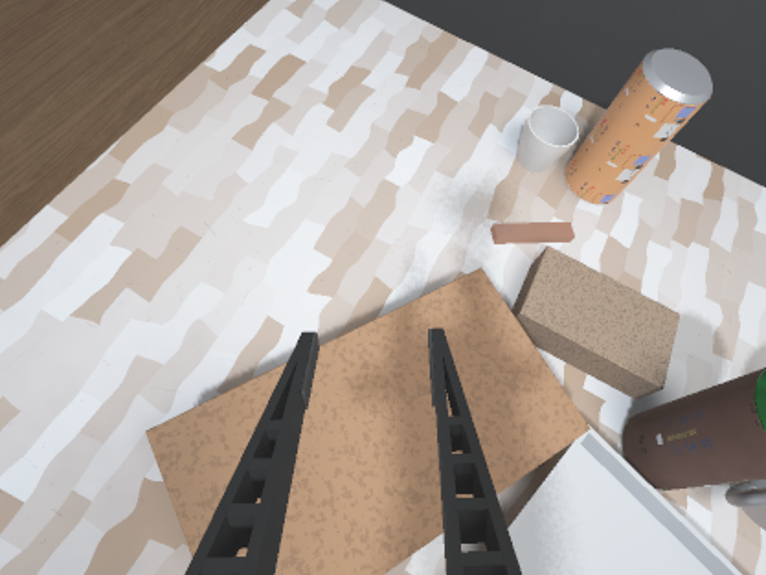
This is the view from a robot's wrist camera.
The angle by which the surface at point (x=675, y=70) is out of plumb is 90 deg.
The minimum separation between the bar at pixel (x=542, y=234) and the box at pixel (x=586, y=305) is 2.1 cm.
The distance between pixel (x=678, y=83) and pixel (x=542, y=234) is 14.6 cm.
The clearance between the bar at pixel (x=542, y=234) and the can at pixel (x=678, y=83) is 3.4 cm.
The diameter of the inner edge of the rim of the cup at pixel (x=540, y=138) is 4.3 cm.
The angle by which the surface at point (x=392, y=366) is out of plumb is 90 deg.
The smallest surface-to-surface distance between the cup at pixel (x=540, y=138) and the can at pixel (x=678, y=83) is 0.8 cm.
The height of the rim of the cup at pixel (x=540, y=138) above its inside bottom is 4.3 cm.
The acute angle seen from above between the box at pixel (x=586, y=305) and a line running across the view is 28 deg.
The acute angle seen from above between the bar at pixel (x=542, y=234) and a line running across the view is 6 deg.
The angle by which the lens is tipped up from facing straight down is 25 deg.
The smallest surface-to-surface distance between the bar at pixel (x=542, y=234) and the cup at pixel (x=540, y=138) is 5.5 cm.
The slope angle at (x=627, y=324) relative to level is 0 deg.
